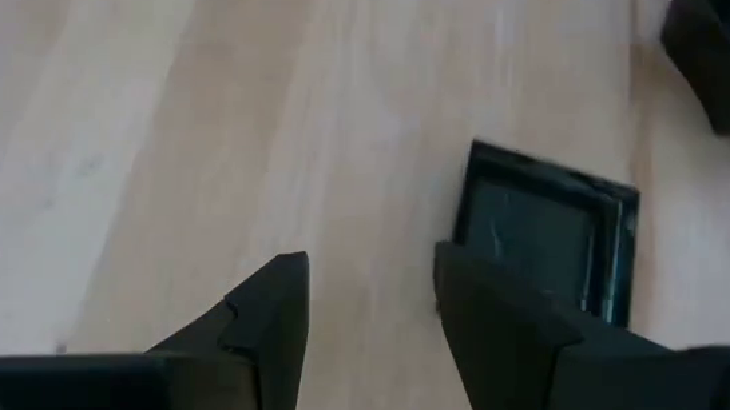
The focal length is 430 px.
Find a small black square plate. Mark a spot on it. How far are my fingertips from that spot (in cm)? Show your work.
Where the fingertips would meet: at (367, 257), depth ≈ 11.0 cm
Small black square plate: at (544, 215), depth ≈ 15.9 cm
Ahead = object depth − fingertip depth = 15.9 − 11.0 = 4.9 cm
Right of the fingertips ≈ 7.0 cm
Down from the fingertips ≈ -0.7 cm
Total distance = √(ahead² + right² + down²) = √(4.9² + 7.0² + (-0.7)²) = 8.6 cm
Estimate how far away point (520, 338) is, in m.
0.066
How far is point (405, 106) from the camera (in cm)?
17.5
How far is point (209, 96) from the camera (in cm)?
17.1
